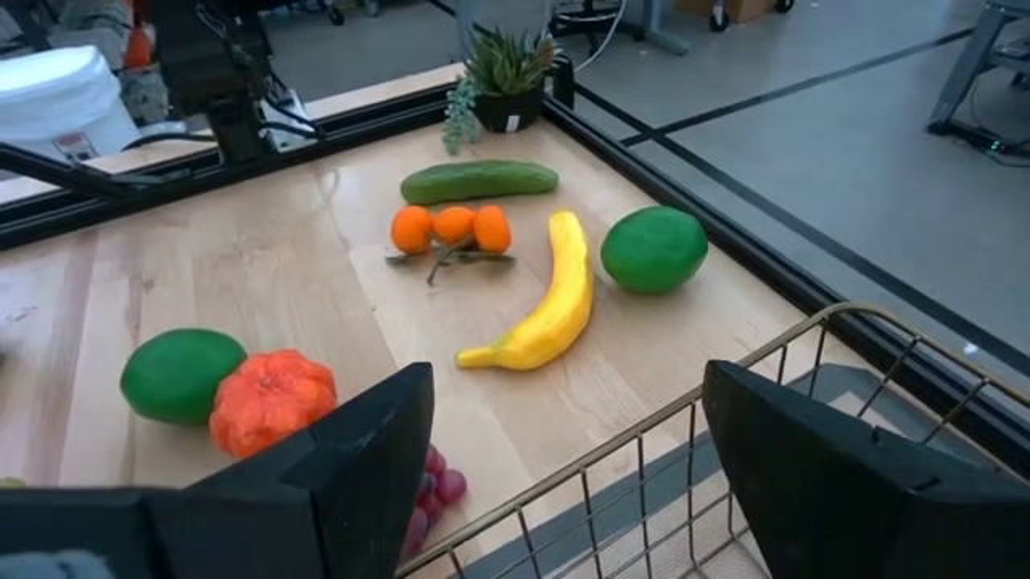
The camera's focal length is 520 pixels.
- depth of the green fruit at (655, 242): 40 centimetres
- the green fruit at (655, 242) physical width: 8 centimetres
